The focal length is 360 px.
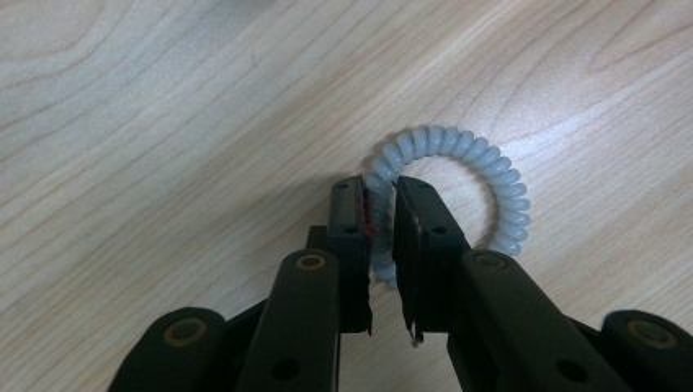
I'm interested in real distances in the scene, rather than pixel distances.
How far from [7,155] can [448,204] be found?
0.432 ft

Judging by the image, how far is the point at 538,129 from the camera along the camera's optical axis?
113 mm

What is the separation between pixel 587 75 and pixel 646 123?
2.6 centimetres

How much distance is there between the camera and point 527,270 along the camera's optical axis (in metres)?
0.118

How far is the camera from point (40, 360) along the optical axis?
0.357 ft

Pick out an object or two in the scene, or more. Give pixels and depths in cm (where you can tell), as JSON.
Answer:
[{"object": "pale blue-grey spiral hair tie", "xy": [458, 173]}, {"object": "wooden table", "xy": [165, 123], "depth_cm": 10.4}]

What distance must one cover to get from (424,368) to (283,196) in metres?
0.074

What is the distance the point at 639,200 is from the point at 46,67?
18.8 cm

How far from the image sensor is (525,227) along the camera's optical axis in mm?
115

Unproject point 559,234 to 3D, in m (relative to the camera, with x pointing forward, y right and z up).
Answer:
(0.117, 0.071, -0.013)

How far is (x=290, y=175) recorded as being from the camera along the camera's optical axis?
4.26 inches

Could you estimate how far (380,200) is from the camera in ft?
0.313

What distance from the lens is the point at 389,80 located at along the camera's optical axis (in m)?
0.107

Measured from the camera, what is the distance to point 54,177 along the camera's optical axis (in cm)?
10.3

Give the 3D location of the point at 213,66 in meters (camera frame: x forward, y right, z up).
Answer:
(0.103, -0.039, 0.038)
